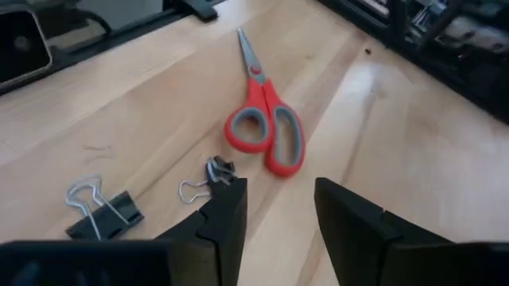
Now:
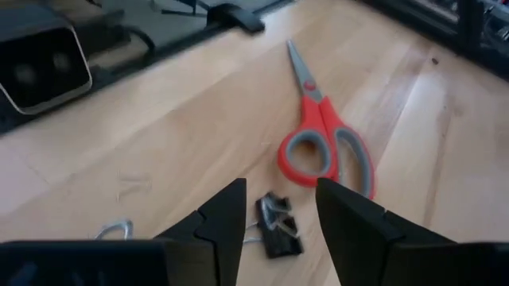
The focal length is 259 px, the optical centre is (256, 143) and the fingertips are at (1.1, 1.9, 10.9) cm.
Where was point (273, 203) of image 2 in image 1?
[219, 164]
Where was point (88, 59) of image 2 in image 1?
[48, 41]
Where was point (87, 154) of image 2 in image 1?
[52, 128]
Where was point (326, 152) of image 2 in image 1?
[265, 126]
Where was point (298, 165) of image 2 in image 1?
[243, 136]
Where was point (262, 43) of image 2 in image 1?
[214, 29]
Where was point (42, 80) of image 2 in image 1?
[4, 61]
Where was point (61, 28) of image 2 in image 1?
[22, 12]
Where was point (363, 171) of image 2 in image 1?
[296, 142]
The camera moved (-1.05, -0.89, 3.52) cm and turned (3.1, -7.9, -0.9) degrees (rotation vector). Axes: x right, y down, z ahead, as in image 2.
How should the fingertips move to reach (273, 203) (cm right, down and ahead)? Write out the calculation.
Match in image 1: (219, 164)
Lens distortion: small
Without the rotation = (219, 164) rotated by (-3.1, 7.9, 0.9) degrees = (254, 178)
Shift in y = 178 - 203 = -25 px
Pixels from centre = 178 - 143 = 35 px
Depth = (focal length * move down - pixels from centre * move ahead) / shift = (259 * (-0.89) - 35 * 3.52) / (-25) = (-230.51 - 123.2) / (-25) = -353.71 / (-25) = 14.1 cm
Right of the camera = (x - centre x) * depth / focal length = (273 - 256) * 14.1 / 259 = 0.9 cm
Down from the camera = (y - centre y) * depth / focal length = (203 - 143) * 14.1 / 259 = 3.3 cm
Offset = (right, down, depth) - fingertips = (0.9, 3.3, 14.1) - (1.1, 1.9, 10.9) = (-0.2, 1.4, 3.2) cm
Between the fingers? no
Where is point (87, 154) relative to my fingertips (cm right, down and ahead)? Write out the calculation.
Match in image 1: (52, 128)
Lens distortion: small, but there's too little parallax to triangulate reliably
Estimated depth: about 14.8 cm
Right of the camera = (x - centre x) * depth / focal length = (87 - 256) * 14.8 / 259 = -9.7 cm
Down from the camera = (y - centre y) * depth / focal length = (154 - 143) * 14.8 / 259 = 0.6 cm
Offset = (right, down, depth) - fingertips = (-9.7, 0.6, 14.8) - (1.1, 1.9, 10.9) = (-10.8, -1.3, 3.9) cm
Between the fingers? no
